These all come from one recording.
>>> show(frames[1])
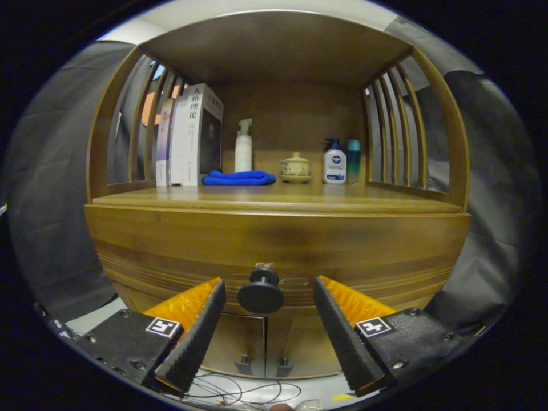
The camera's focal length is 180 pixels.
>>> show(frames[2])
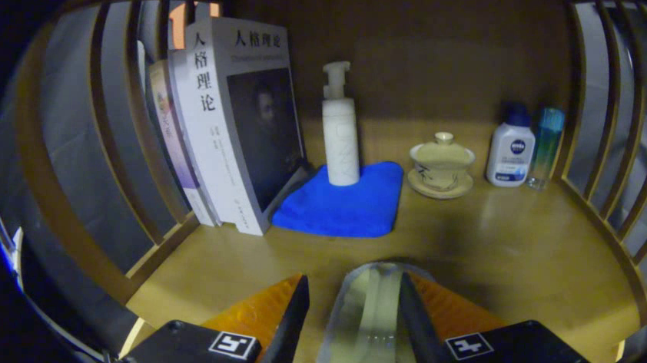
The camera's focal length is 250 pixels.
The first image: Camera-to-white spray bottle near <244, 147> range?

44.1 centimeters

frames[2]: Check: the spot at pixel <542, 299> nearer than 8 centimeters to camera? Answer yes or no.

No

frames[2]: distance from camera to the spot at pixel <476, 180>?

29.8 centimeters

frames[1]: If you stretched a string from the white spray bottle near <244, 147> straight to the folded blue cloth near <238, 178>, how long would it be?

14.5 centimeters

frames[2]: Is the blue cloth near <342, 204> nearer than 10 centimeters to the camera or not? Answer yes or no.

No

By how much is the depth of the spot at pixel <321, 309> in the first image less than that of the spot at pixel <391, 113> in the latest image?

19.8 centimeters

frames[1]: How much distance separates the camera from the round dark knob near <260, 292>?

12.2 centimeters

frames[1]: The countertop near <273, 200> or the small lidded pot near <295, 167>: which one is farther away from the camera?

The small lidded pot

